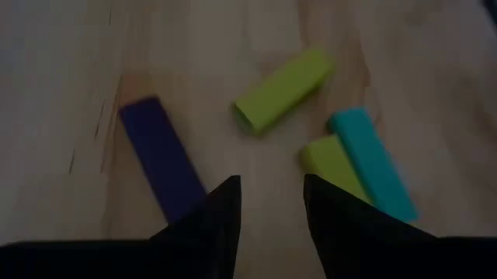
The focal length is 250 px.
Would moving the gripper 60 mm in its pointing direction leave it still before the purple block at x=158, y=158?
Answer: no
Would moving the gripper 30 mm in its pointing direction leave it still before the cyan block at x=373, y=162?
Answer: yes
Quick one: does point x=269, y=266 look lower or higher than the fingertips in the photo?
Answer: lower
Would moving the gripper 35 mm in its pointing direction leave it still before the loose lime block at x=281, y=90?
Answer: yes
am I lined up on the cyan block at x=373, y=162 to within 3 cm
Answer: no
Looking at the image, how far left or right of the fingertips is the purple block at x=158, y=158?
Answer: left by 6.1 cm
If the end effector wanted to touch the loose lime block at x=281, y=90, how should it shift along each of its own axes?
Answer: right by 1.0 cm; up by 3.1 cm; forward by 6.9 cm
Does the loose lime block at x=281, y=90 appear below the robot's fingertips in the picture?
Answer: no
